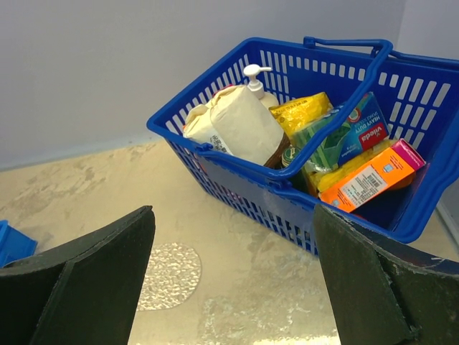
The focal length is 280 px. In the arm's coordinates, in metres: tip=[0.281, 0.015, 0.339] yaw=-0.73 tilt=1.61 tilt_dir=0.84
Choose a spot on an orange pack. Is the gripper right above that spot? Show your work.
Orange pack: at (399, 161)
Where the gripper would land: (291, 343)
Gap right in the image ≈ 0.169 m
Gap up in the image ≈ 0.161 m
Image right, in the arm's axes = (cos(yaw), sin(yaw)) = (cos(-0.73), sin(-0.73)) = (0.745, -0.667)
Image up, in the arm's axes = (-sin(yaw), cos(yaw)) = (0.667, 0.745)
Move = gap right · image right + gap up · image up = 0.169 · (0.745, -0.667) + 0.161 · (0.667, 0.745) = (0.233, 0.007) m
Target = tip + move = (0.281, 0.015) + (0.233, 0.007) = (0.514, 0.022) m
Length of the move = √(0.233² + 0.007²) = 0.233 m
Lined up (within 0.02 m)? 0.233 ≥ 0.02, so no
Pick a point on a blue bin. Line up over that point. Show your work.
Blue bin: at (414, 89)
Where the gripper would land: (291, 343)
Gap right in the image ≈ 0.230 m
Gap up in the image ≈ 0.280 m
Image right, in the arm's axes = (cos(yaw), sin(yaw)) = (cos(-0.73), sin(-0.73)) = (0.745, -0.667)
Image up, in the arm's axes = (-sin(yaw), cos(yaw)) = (0.667, 0.745)
Move = gap right · image right + gap up · image up = 0.230 · (0.745, -0.667) + 0.280 · (0.667, 0.745) = (0.358, 0.055) m
Target = tip + move = (0.281, 0.015) + (0.358, 0.055) = (0.639, 0.070) m
Length of the move = √(0.358² + 0.055²) = 0.362 m
Lined up already (within 0.02 m)? 0.362 ≥ 0.02, so no
